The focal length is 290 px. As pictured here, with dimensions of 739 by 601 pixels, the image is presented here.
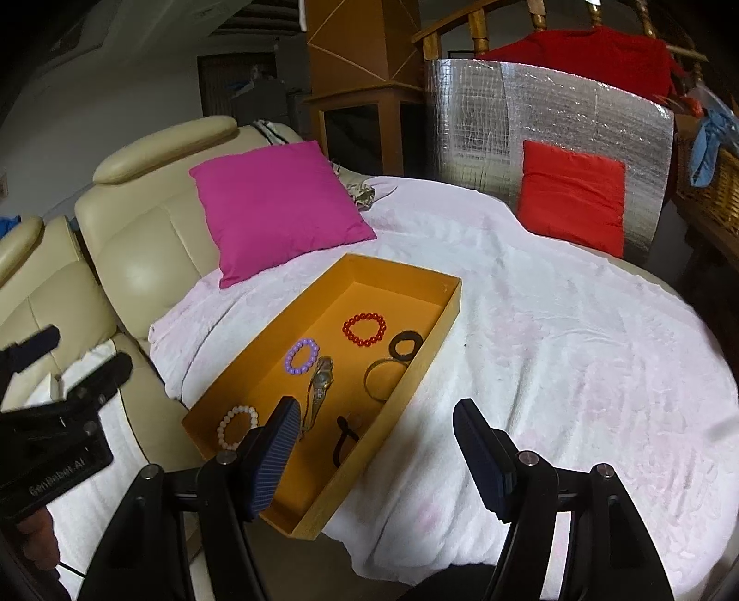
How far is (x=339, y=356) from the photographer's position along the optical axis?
1.238 ft

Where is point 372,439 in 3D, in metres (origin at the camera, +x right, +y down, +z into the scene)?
(-0.001, 0.110, 0.260)

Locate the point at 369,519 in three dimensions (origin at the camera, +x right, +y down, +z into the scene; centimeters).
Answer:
(-0.5, 19.6, 24.0)

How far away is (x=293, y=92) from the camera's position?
10.496ft

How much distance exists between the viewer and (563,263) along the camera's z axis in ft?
1.750

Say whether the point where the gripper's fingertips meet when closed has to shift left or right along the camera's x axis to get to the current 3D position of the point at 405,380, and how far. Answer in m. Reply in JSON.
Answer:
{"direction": "right", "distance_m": 0.031}

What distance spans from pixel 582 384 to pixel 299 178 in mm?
716

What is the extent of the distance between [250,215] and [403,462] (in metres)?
0.574

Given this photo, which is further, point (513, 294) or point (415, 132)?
point (415, 132)

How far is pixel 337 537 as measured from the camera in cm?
24.8

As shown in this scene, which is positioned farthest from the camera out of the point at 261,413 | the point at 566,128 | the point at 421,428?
the point at 566,128

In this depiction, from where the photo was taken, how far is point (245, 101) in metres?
2.936

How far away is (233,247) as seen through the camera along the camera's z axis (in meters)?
0.552

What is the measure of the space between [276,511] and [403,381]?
0.631ft

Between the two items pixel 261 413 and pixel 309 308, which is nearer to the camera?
pixel 261 413

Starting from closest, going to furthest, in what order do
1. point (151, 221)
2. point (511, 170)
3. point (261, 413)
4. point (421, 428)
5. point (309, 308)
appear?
1. point (421, 428)
2. point (261, 413)
3. point (309, 308)
4. point (151, 221)
5. point (511, 170)

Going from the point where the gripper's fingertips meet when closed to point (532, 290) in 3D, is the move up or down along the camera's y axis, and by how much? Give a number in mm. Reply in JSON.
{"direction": "up", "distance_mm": 101}

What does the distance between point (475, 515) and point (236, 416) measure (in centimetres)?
30.5

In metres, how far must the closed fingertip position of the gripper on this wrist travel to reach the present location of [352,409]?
0.200

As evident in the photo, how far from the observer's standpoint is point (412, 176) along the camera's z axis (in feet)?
3.436

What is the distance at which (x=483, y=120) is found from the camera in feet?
2.709

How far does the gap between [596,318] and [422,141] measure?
3.279 ft

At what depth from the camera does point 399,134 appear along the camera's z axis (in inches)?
34.78

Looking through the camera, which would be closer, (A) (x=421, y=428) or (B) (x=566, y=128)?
(A) (x=421, y=428)

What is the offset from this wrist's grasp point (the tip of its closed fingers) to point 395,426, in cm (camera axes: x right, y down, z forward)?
(2.3, 7.4, 17.0)

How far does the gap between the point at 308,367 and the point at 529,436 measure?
286 millimetres

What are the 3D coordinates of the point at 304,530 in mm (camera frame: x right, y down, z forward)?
(-61, 178, 194)
